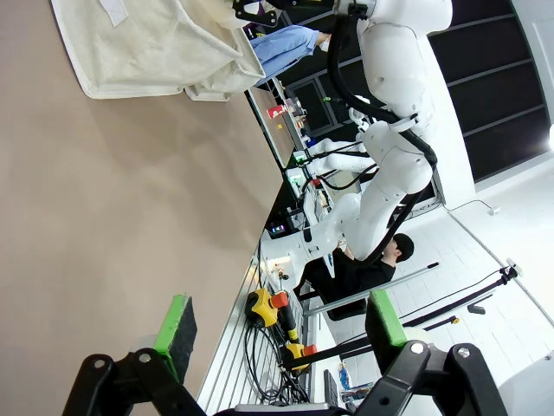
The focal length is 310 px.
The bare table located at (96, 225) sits 0.246 m from the camera.
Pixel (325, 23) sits 3.890 m from the camera.
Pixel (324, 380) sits 1.027 m from the camera.
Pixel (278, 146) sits 2.116 m from the camera.
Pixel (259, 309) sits 0.772 m from the camera.
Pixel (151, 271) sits 0.298 m from the camera.
